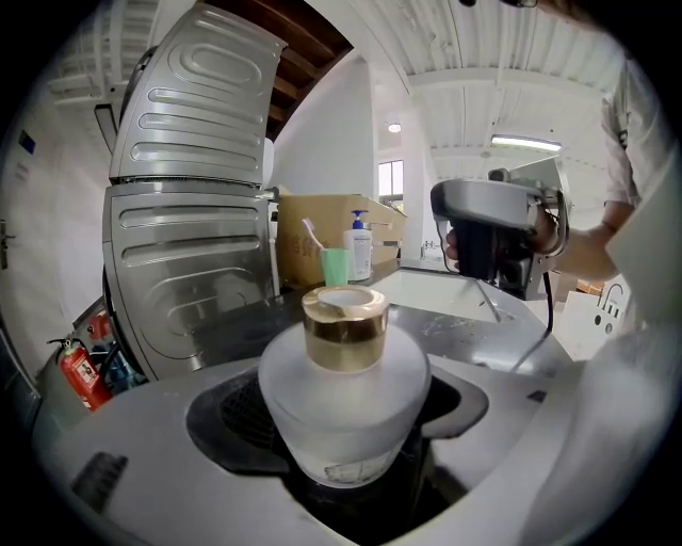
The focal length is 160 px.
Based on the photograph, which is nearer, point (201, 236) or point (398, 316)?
point (398, 316)

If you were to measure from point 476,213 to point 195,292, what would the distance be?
0.601 m

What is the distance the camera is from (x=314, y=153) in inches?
50.42

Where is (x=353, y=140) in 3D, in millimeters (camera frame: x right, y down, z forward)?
(90, -1071, 1077)

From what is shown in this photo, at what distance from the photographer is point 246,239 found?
1.595 feet

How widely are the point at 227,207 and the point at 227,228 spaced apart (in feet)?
0.219

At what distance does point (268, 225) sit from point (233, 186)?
0.179 meters

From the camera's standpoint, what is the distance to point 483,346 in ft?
0.479

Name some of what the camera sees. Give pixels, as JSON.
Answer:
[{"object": "gold cap", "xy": [345, 325]}, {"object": "frosted round bottle", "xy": [343, 411]}]

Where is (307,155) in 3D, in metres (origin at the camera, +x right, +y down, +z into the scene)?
(-0.334, -1.136, 1.328)

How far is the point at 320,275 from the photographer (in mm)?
714

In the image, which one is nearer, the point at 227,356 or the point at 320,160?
the point at 227,356

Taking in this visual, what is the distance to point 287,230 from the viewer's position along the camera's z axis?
31.61 inches

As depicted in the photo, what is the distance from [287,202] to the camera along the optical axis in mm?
759

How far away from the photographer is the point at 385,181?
16.359 feet

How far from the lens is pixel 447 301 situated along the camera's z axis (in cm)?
31.0

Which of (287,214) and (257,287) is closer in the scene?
(257,287)

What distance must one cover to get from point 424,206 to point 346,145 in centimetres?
110.4
